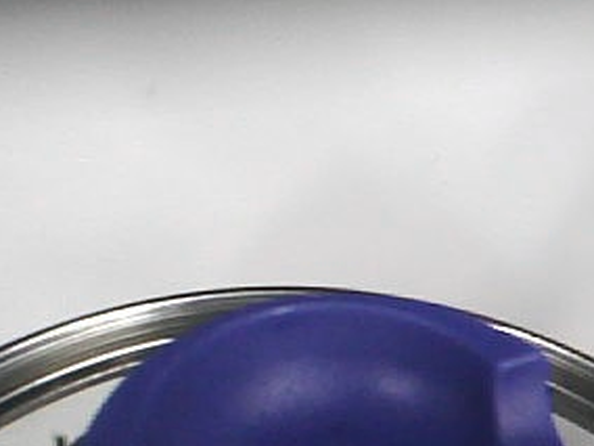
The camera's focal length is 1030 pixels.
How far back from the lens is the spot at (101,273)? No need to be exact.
36 cm.

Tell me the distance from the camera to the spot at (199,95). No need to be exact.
34 cm.

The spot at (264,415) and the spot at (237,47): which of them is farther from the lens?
The spot at (237,47).

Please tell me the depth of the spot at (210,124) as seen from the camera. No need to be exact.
35 cm.

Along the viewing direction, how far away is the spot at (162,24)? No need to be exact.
33 cm.

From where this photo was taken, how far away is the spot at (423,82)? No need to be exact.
36 cm.

